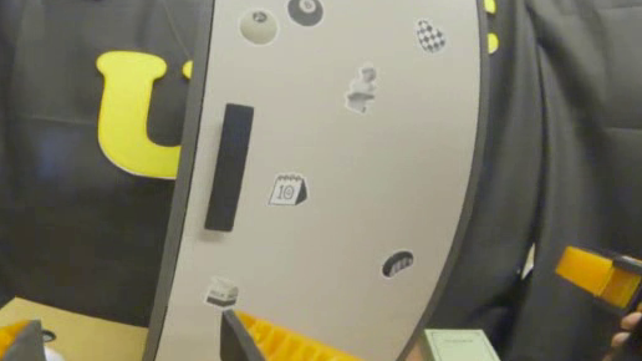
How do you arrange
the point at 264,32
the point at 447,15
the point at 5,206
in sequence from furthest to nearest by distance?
the point at 5,206 → the point at 447,15 → the point at 264,32

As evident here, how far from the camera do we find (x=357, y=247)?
510 millimetres

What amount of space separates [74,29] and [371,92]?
801 millimetres

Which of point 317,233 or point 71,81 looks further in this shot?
point 71,81

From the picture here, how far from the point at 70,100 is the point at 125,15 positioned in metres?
0.29

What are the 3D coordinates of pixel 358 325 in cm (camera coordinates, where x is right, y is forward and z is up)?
(7.5, 54.2, -22.9)

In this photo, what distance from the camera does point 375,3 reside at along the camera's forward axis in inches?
18.51

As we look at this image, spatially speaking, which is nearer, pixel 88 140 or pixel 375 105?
pixel 375 105

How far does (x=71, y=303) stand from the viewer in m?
0.89

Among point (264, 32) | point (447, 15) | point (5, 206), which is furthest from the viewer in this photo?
point (5, 206)

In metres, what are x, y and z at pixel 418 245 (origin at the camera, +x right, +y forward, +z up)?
(0.144, 0.543, -0.102)

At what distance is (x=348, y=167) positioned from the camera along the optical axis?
0.48 m

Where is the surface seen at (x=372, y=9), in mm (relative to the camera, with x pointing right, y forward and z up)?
(85, 470, 234)

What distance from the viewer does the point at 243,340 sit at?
13.6 centimetres

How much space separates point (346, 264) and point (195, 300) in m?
0.20

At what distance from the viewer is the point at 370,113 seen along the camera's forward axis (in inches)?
19.06

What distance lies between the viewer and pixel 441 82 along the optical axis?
51.5 cm

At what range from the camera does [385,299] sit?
0.55 m

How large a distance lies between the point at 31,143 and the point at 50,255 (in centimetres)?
34.9

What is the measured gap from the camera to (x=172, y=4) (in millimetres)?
880

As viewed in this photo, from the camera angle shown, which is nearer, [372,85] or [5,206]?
[372,85]

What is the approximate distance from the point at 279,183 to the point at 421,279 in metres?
0.28

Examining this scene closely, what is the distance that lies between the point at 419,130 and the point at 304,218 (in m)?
0.20
